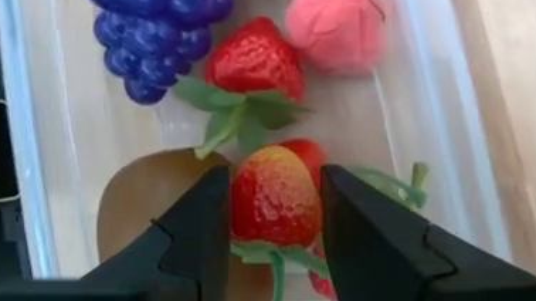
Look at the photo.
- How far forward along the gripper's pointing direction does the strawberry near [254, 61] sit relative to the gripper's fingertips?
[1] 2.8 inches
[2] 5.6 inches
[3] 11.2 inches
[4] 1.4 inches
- [4]
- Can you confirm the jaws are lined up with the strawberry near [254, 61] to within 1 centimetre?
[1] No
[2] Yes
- [1]
